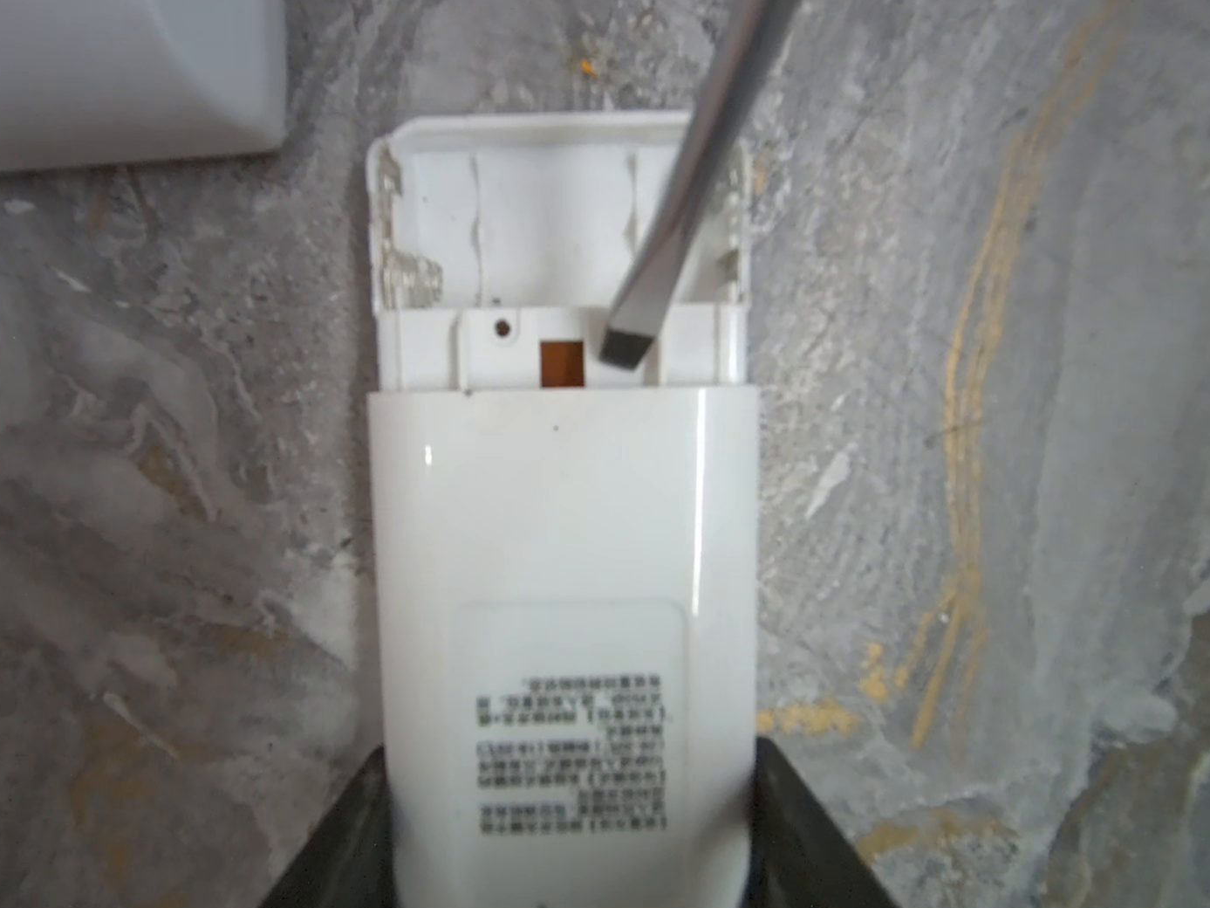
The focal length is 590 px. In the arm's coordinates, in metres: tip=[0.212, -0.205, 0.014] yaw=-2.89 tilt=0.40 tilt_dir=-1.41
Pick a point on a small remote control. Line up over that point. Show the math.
Small remote control: pixel (567, 536)
Spot straight below the gripper: (563, 782)
Gap right in the picture: about -0.001 m
Gap up in the picture: about 0.041 m
Picture right, in the arm's axes = (cos(yaw), sin(yaw)) = (cos(-2.89), sin(-2.89)) = (-0.969, -0.249)
Picture up, in the arm's axes = (-sin(yaw), cos(yaw)) = (0.249, -0.969)
Move = gap right * picture right + gap up * picture up = -0.001 * (-0.969, -0.249) + 0.041 * (0.249, -0.969) = (0.011, -0.039) m
Target = tip + move = (0.212, -0.205) + (0.011, -0.039) = (0.223, -0.244) m
Distance to move = sqrt(0.011^2 + (-0.039)^2) = 0.041 m
Already lined up (within 0.02 m)? 0.041 >= 0.02, so no
